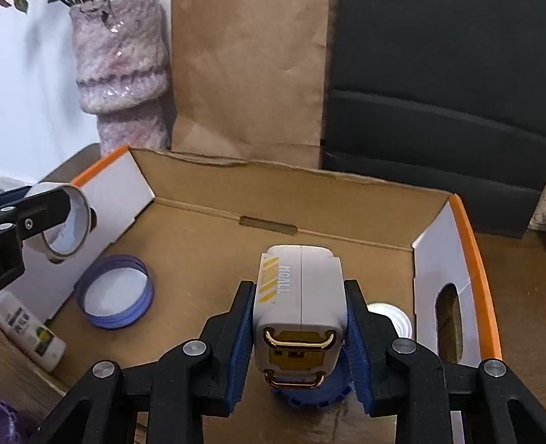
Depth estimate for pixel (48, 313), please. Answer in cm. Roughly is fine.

20

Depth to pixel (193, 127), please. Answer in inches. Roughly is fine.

15

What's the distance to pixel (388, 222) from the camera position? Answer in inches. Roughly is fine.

10

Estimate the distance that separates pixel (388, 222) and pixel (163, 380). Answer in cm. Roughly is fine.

23

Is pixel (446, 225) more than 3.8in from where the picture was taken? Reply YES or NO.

YES

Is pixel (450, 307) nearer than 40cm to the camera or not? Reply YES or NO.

YES

